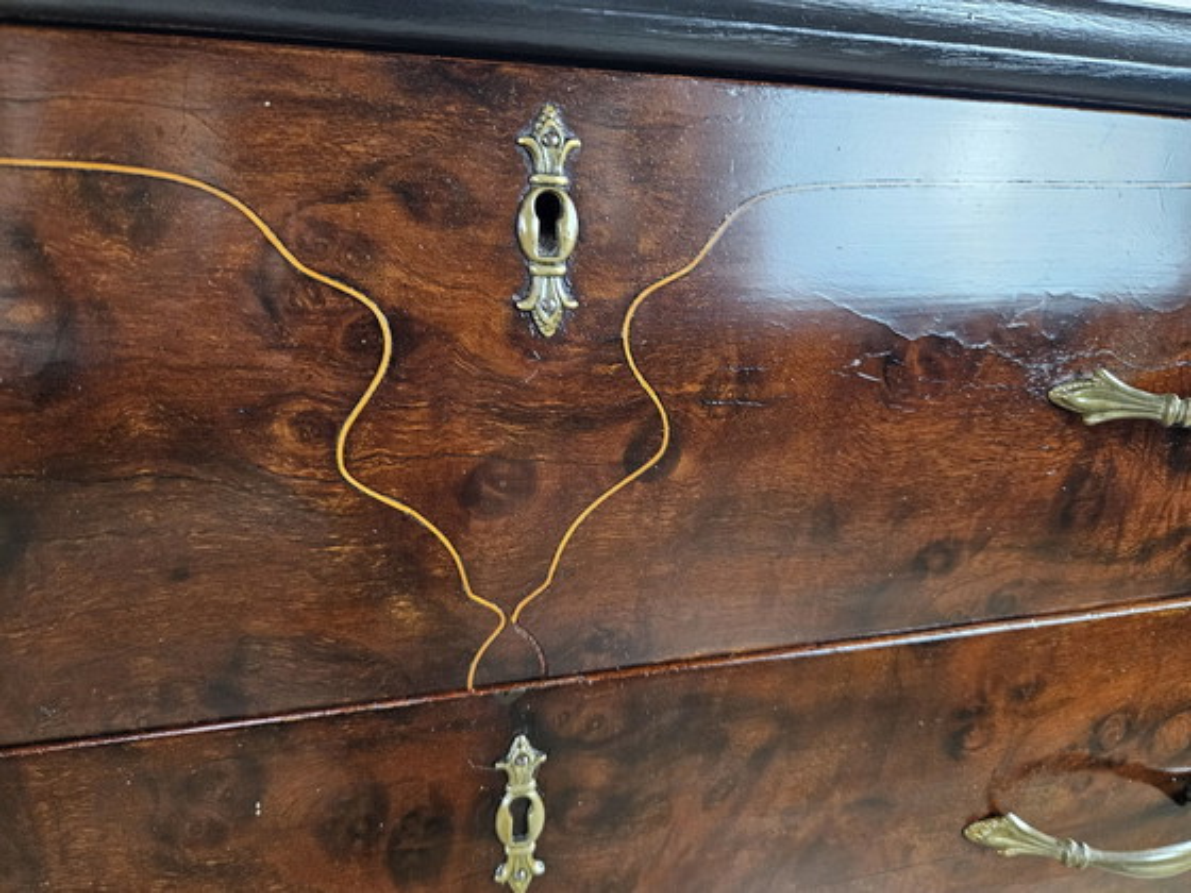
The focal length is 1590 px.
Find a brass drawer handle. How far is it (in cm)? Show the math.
Position in the image: (1119, 400)
Endpoints: (1051, 390), (1189, 413)
Size in pixels = √((1189 - 1051)² + (413 - 390)²) = 140 px
True size ≈ 4.0 cm
Depth = focal length · true size / size in pixels = 1590 · 4.0 / 140 = 45.4 cm
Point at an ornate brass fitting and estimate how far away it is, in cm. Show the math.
Position in the image: (547, 222)
Endpoints: (547, 337), (549, 105)
Size in pixels = √((549 - 547)² + (337 - 105)²) = 232 px
True size ≈ 5.9 cm
Depth = focal length · true size / size in pixels = 1590 · 5.9 / 232 = 40.4 cm
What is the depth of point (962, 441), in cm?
45.7
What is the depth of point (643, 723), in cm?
45.5
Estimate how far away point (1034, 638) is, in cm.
48.8
